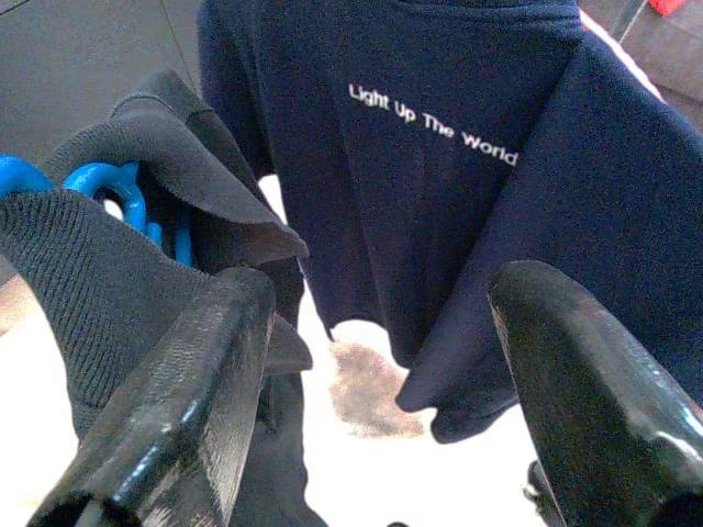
What distance separates the spot at pixel (209, 338) from the camera (millimetres)? Answer in a sentence.

The distance between the lens and the spot at pixel (209, 338) is 68 mm.

Is the spot at pixel (558, 79) farther from the camera than the spot at pixel (605, 326), or is it the other way around? Answer in a sentence.

Of the spot at pixel (558, 79) and the spot at pixel (605, 326), the camera is farther from the spot at pixel (558, 79).

how far apart the spot at pixel (250, 287) and the spot at pixel (209, 338)
Answer in millimetres. Answer in a sentence.

Going straight from the spot at pixel (250, 287) to the spot at pixel (209, 338) covers 18 mm.

i need the depth for the spot at pixel (416, 32)
Answer in millimetres. Answer in a sentence.

In this image, the depth of the spot at pixel (416, 32) is roughly 239 mm.

